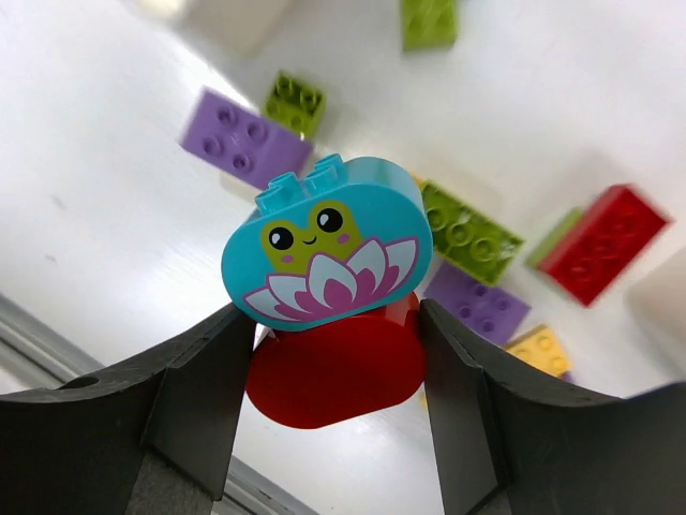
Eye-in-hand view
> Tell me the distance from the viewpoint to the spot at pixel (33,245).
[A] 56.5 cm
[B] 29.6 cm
B
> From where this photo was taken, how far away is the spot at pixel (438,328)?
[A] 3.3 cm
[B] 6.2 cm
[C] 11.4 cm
C
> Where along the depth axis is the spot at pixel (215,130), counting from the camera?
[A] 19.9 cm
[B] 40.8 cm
A
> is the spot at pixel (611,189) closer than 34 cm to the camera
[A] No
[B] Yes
B
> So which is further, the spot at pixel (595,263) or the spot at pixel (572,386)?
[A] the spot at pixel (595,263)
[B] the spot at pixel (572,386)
A
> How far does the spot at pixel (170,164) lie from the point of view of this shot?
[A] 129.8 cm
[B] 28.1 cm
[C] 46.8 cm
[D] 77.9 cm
B
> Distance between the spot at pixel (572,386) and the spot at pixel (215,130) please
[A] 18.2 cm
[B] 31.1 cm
A
